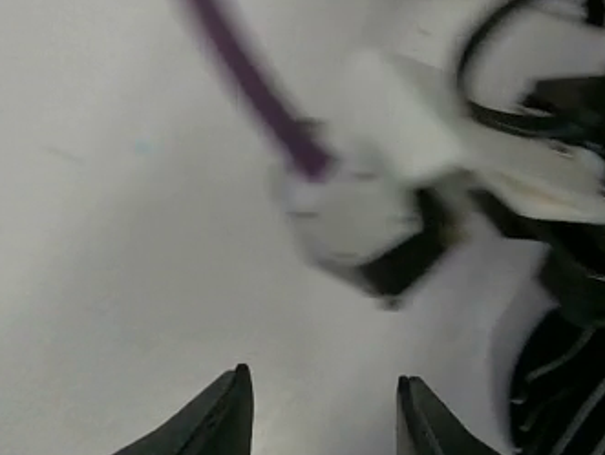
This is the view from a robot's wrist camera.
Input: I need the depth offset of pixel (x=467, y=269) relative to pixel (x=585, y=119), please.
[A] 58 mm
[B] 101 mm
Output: [B]
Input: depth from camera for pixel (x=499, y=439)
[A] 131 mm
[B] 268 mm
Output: [B]
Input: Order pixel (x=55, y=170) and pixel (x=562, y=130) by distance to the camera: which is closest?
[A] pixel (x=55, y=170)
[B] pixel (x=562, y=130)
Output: [B]
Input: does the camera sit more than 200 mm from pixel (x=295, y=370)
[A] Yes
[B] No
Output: [A]
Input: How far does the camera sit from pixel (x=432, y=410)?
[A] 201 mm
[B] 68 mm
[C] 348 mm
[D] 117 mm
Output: [D]
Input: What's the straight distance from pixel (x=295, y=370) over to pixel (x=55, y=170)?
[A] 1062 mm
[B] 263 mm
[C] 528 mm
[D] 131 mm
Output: [D]
